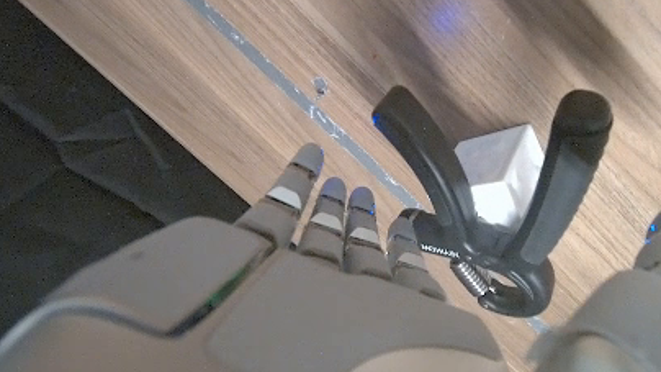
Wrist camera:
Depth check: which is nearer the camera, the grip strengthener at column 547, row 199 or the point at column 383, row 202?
The grip strengthener at column 547, row 199.
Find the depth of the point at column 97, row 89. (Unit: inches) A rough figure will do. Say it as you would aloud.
Twenty-one inches.
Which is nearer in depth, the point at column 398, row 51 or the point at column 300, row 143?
The point at column 398, row 51.
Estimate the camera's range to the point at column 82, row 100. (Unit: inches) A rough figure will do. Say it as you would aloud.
Twenty-one inches.
